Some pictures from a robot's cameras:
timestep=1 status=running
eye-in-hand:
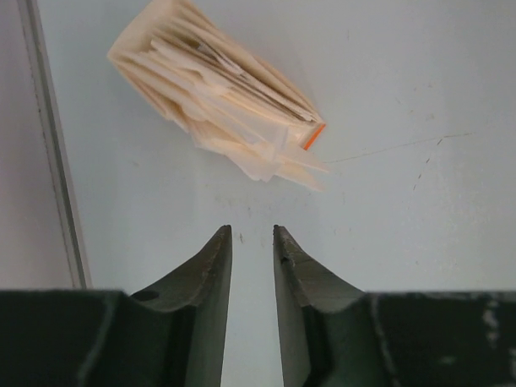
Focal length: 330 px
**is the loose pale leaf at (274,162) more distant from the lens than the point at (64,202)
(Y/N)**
N.

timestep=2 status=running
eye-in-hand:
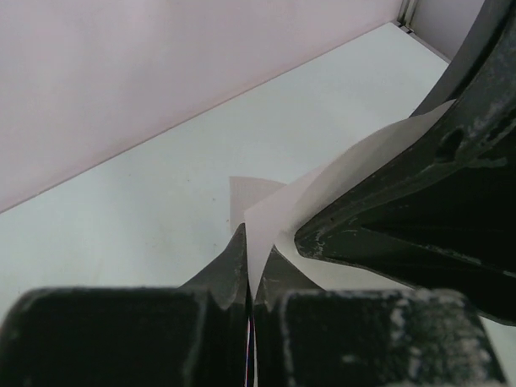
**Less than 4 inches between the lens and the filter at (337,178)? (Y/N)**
N.

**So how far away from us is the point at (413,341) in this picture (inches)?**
1.2

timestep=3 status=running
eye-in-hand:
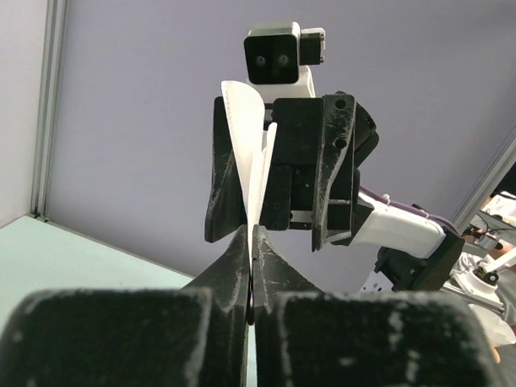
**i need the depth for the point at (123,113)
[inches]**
31.5

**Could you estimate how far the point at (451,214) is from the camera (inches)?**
31.6

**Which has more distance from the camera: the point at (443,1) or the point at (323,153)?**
point at (443,1)

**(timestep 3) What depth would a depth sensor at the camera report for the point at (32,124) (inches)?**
31.1

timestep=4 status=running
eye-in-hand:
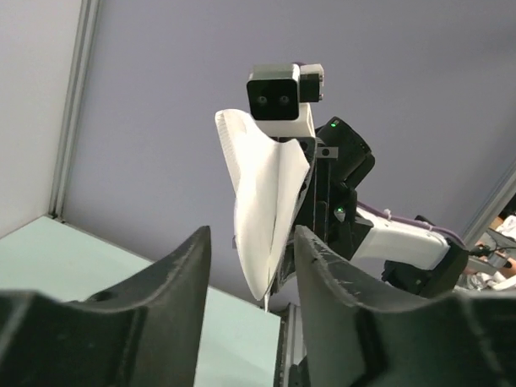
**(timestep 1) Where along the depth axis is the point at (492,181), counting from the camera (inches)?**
11.7

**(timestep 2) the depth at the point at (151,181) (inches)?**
24.7

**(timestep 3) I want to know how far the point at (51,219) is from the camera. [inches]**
37.0

